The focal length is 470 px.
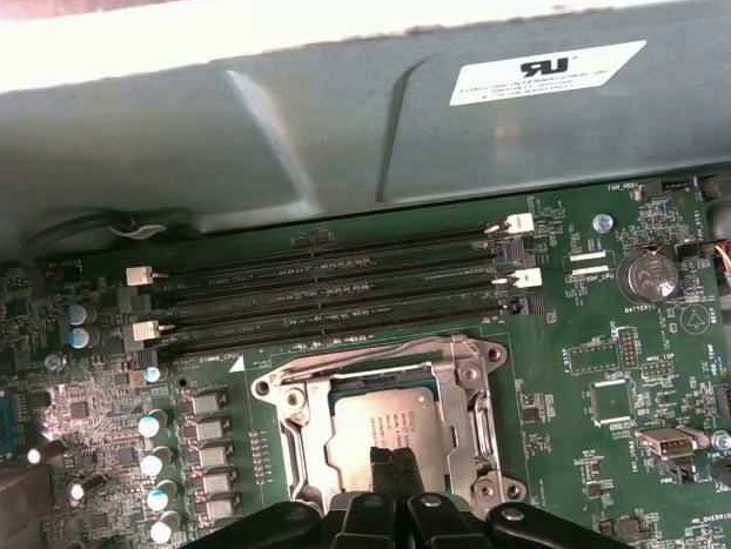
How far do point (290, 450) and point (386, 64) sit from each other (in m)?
0.15

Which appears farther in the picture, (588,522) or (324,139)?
(588,522)

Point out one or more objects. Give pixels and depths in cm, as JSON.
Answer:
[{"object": "round coin battery", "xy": [648, 276], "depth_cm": 18.4}]

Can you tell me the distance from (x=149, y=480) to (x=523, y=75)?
19.4 cm

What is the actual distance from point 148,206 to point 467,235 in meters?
0.12

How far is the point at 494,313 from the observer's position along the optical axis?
0.607ft

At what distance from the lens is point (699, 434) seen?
176 millimetres

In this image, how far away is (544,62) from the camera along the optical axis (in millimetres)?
77

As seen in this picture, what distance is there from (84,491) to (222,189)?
129 mm

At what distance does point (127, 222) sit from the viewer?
0.526 ft

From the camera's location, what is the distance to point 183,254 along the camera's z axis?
0.19 metres

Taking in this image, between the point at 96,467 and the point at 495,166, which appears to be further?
the point at 96,467

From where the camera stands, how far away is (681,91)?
0.10 metres

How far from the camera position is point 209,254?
18.8 cm

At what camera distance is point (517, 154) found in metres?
0.14

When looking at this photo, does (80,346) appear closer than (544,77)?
No

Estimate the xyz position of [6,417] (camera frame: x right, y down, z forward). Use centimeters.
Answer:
(-14.3, 5.7, 18.3)

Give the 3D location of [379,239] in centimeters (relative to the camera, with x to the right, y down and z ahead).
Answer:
(0.5, -1.4, 18.8)
